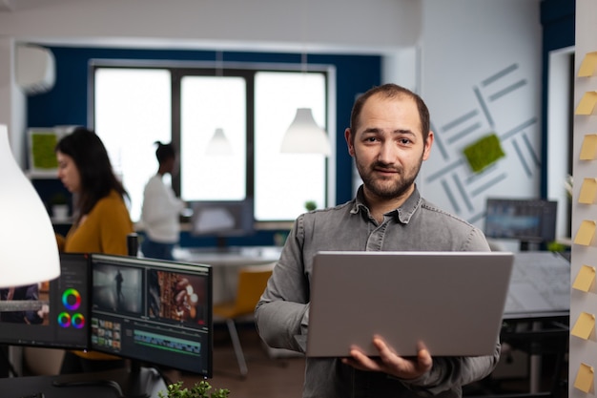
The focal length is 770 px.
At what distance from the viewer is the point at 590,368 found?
2305mm

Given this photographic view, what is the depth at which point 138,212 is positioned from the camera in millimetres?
7391

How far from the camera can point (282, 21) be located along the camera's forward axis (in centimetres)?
621

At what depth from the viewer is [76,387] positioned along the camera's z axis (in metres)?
2.46

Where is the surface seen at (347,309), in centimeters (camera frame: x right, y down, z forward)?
(9, 20, 141)

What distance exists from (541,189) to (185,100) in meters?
3.42

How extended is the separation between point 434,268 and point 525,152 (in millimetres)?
5356

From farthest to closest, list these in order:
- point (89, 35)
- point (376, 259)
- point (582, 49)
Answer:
point (89, 35), point (582, 49), point (376, 259)

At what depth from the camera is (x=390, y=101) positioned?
1.66 metres

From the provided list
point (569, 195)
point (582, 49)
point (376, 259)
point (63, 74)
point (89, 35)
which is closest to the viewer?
point (376, 259)

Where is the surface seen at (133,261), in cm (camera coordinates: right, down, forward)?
(-51, 20, 240)

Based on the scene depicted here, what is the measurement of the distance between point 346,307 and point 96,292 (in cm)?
134

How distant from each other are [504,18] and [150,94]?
11.0 feet

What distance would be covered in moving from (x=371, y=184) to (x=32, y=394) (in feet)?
4.33

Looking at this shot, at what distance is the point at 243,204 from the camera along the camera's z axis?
688cm

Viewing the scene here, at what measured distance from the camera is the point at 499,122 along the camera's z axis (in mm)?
6410

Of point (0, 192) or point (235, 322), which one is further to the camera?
point (235, 322)

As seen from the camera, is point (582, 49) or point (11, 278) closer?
point (11, 278)

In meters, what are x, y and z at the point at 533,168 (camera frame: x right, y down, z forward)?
(1.98, -0.26, 6.51)

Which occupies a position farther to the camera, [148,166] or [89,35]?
[148,166]

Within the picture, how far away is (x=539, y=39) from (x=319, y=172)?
2.52m

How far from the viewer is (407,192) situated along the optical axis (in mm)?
1693

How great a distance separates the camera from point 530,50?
6.43 m
